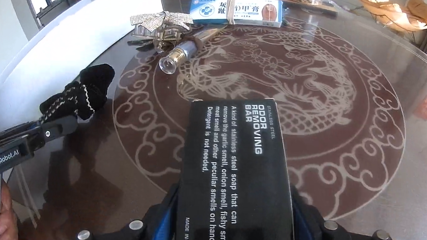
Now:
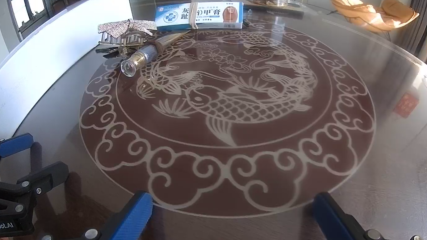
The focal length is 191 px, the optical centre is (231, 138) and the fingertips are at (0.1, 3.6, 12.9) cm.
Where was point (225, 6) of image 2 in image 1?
[264, 3]
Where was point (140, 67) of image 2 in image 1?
[179, 64]
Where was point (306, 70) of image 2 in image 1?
[346, 80]
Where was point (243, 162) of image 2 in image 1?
[291, 174]
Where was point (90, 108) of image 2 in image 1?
[125, 105]
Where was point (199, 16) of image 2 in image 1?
[238, 12]
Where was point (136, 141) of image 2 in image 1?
[181, 146]
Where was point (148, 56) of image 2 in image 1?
[188, 53]
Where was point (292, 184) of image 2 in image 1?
[333, 197]
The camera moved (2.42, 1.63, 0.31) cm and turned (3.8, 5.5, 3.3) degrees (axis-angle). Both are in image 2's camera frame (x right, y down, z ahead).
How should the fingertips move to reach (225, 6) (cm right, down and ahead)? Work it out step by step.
In image 1: (264, 3)
Lens distortion: too large to triangulate
Estimated depth ~ 24.0 cm
Right of the camera ~ -1.0 cm
Down from the camera ~ -20.2 cm
Offset = (right, down, depth) - fingertips = (-1.0, -20.2, 24.0) - (0.1, 3.6, 12.9) = (-1.1, -23.8, 11.1) cm
Between the fingers? no
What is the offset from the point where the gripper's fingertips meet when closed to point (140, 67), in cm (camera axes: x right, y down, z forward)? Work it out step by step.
In image 1: (179, 64)
Lens distortion: too large to triangulate
Estimated depth ~ 18.6 cm
Right of the camera ~ -10.3 cm
Down from the camera ~ -8.1 cm
Offset = (right, down, depth) - fingertips = (-10.3, -8.1, 18.6) - (0.1, 3.6, 12.9) = (-10.4, -11.7, 5.7) cm
Between the fingers? no
